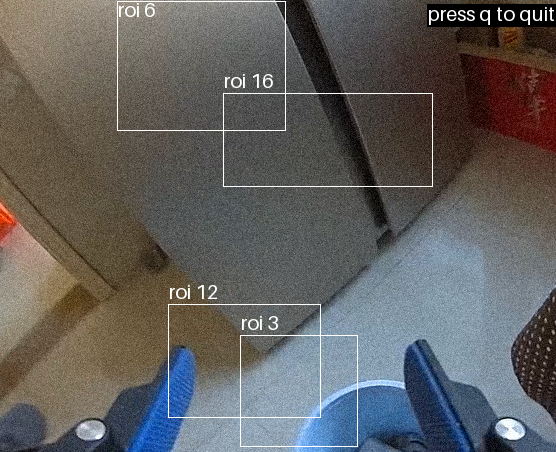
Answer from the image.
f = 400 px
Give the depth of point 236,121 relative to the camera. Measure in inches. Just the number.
26.9

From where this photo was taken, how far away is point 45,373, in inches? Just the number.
52.9

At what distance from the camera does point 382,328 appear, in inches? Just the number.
36.1

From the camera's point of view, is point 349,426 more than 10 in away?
Yes

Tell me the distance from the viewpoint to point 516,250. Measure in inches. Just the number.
35.3

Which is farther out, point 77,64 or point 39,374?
point 39,374

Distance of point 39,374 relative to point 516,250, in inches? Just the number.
69.3

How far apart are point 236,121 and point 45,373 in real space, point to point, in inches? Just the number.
52.5

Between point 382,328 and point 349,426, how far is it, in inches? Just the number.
12.8

